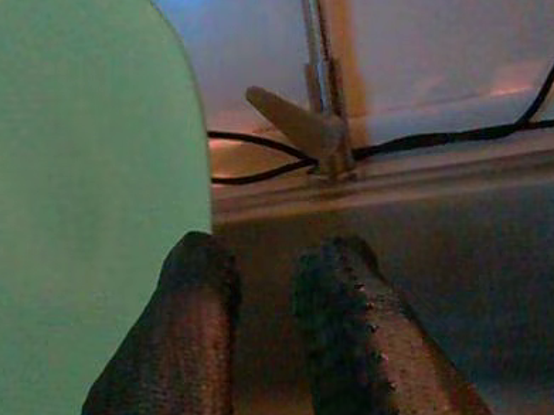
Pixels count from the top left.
Give the depth of the faucet at (316, 41) relative to the camera. I need it in inches.
16.2 in.
camera to the point at (145, 330) distance pls
I need it in inches.
2.7 in.
I want the one farther from the camera, the point at (2, 95) or the point at (379, 228).
The point at (379, 228).
